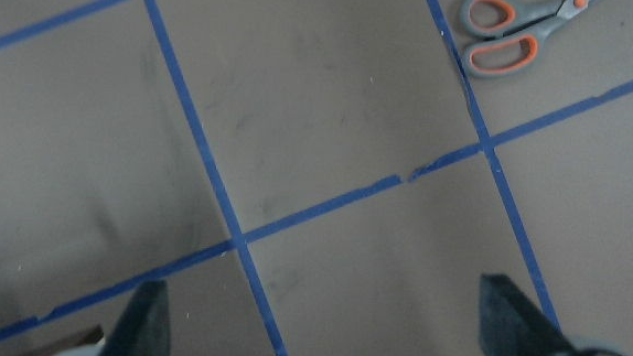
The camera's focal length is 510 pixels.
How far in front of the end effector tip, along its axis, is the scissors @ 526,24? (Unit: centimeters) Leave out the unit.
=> 32
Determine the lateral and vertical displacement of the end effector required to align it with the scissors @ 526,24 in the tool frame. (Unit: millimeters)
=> right by 206 / up by 97
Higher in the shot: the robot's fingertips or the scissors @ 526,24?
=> the scissors @ 526,24
